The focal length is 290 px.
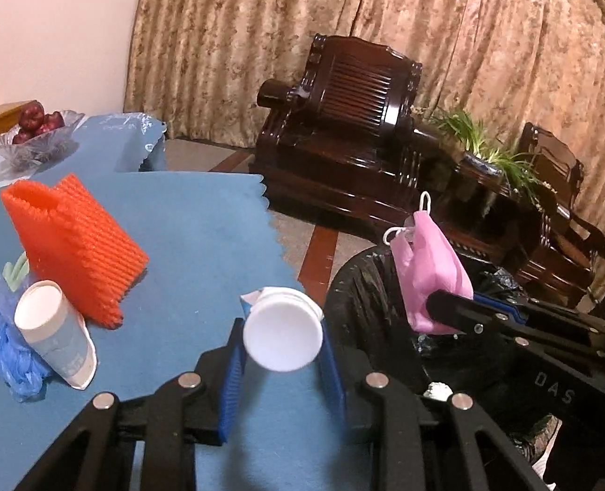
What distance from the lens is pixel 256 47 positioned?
1.706 meters

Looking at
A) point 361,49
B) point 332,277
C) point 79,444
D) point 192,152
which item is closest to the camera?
point 79,444

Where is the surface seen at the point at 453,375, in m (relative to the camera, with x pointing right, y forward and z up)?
(0.242, 0.378, -0.200)

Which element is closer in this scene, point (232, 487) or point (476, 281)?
point (232, 487)

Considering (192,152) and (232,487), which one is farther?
(192,152)

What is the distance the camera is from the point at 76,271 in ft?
0.564

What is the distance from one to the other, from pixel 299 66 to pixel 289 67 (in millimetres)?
82

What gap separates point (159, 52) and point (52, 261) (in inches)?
94.57

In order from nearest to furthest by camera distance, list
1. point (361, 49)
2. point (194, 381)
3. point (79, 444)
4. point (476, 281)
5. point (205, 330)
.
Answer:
point (79, 444)
point (194, 381)
point (205, 330)
point (476, 281)
point (361, 49)

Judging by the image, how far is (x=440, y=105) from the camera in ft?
5.239

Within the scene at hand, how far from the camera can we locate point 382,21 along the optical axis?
1.413m

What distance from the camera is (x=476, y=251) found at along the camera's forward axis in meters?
1.544

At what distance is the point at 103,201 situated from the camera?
1.211 ft

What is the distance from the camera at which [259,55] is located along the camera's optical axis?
5.707 ft

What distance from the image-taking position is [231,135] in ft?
6.886

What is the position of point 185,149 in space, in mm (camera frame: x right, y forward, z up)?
(-849, 1923, 718)

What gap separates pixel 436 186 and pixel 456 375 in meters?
1.401

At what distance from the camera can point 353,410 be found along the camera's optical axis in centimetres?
6.8

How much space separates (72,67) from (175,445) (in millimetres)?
2325

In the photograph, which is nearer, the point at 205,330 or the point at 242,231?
the point at 205,330

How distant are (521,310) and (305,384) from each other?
0.184 m

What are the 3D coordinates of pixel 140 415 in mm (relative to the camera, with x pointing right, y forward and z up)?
(-44, 60, -46)

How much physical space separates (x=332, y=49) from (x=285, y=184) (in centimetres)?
100.3
